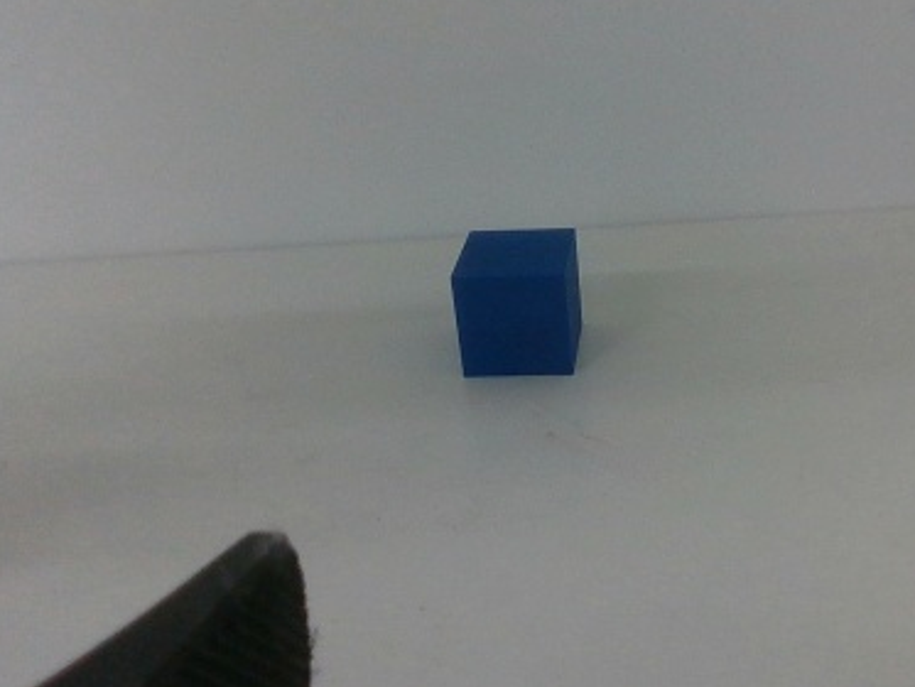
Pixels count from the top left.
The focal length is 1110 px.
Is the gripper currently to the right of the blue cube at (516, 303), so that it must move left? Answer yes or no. Yes.
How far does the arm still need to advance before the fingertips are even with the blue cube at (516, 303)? Roughly 35 cm ahead of the tips.
